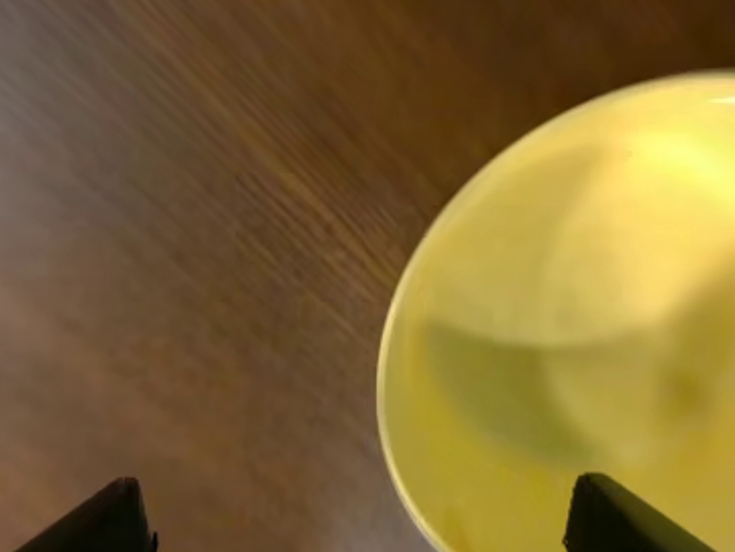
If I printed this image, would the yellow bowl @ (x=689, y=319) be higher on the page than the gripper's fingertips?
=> Yes.
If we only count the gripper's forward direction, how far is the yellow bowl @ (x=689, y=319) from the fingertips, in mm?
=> 83 millimeters.
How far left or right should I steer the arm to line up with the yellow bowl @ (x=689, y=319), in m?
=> From here, 0.088 meters right.
